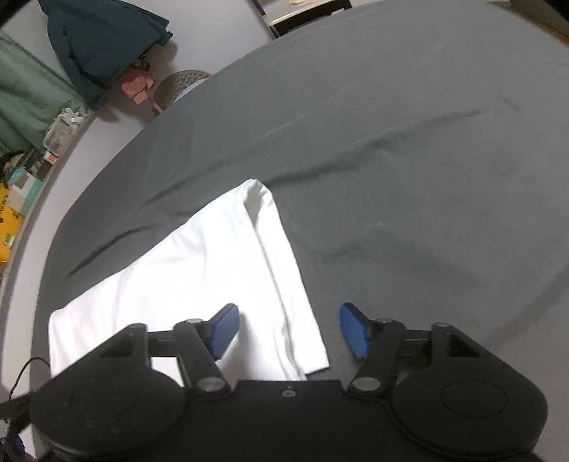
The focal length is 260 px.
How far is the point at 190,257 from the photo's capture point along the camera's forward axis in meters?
0.221

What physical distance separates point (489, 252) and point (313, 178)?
5.40 inches

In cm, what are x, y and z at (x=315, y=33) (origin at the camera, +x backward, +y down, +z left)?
(-36.8, -38.7, -4.4)

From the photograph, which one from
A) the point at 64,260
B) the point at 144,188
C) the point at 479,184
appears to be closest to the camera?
the point at 479,184

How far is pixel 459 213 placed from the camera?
13.6 centimetres

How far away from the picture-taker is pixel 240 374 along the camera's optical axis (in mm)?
151

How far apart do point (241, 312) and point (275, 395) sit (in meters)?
0.122

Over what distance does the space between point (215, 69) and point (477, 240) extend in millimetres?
1721

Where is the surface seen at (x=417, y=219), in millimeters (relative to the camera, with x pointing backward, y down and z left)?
(-148, -17, -77)

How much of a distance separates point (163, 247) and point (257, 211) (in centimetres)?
11.0

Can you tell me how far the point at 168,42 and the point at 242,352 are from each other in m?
1.719

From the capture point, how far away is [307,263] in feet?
0.558

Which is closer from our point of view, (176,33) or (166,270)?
(166,270)

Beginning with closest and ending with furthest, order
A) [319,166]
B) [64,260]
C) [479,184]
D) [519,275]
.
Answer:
1. [519,275]
2. [479,184]
3. [319,166]
4. [64,260]

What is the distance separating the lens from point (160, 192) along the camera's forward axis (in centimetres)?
31.5

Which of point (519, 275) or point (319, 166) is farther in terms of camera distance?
point (319, 166)

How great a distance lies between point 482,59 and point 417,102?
0.129 metres

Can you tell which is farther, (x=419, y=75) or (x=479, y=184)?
(x=419, y=75)

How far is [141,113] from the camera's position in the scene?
135.9 cm

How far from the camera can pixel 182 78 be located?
129.3cm

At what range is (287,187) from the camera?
20.9 cm

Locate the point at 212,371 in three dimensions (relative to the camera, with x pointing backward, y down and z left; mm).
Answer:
(-63, 33, 21)

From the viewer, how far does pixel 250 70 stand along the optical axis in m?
0.388
